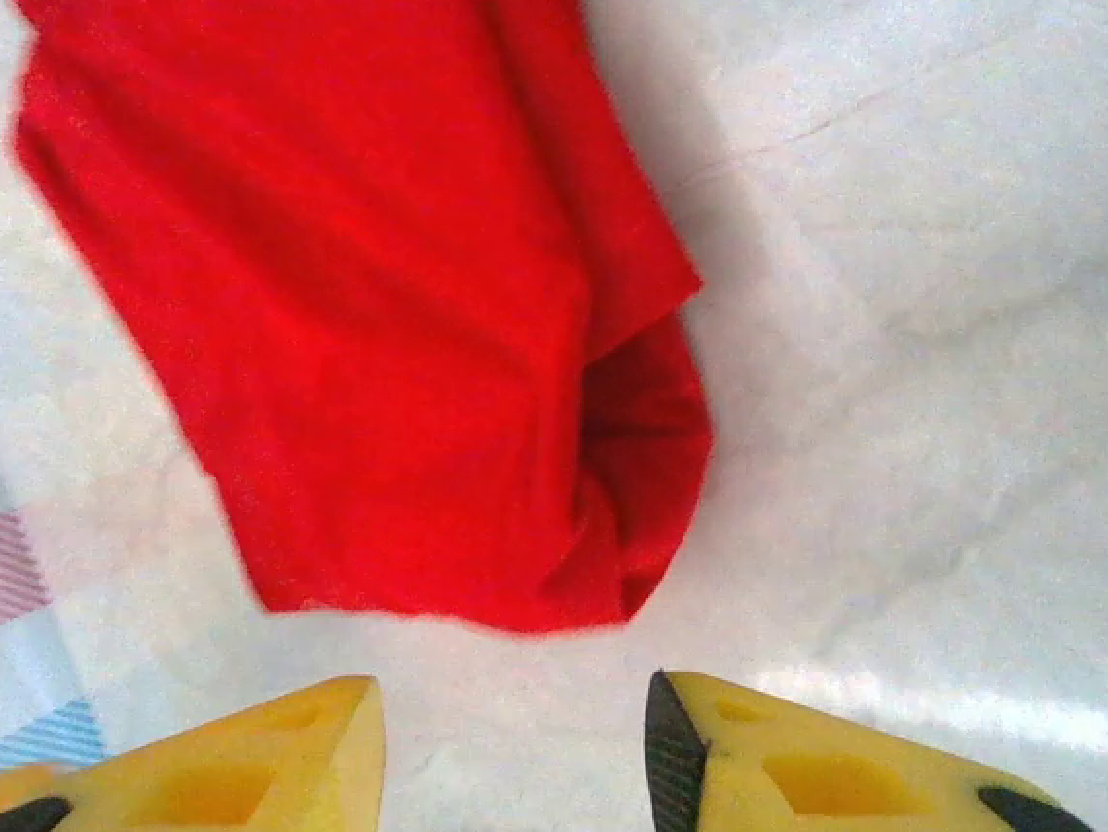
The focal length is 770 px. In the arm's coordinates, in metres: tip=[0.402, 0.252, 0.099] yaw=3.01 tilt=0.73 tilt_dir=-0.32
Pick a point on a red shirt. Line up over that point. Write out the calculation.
Red shirt: pixel (378, 324)
Going straight down, the gripper lands at: (794, 492)
Error right in the picture ≈ -0.090 m
Error up in the picture ≈ 0.027 m
Picture right, in the arm's axes = (cos(yaw), sin(yaw)) = (cos(3.01), sin(3.01)) = (-0.991, 0.131)
Picture up, in the arm's axes = (-sin(yaw), cos(yaw)) = (-0.131, -0.991)
Move = error right * picture right + error up * picture up = -0.090 * (-0.991, 0.131) + 0.027 * (-0.131, -0.991) = (0.086, -0.039) m
Goal = tip + move = (0.402, 0.252) + (0.086, -0.039) = (0.488, 0.213) m
Distance to move = sqrt(0.086^2 + (-0.039)^2) = 0.094 m
Lined up before moving (within 0.02 m)? 0.094 >= 0.02, so no
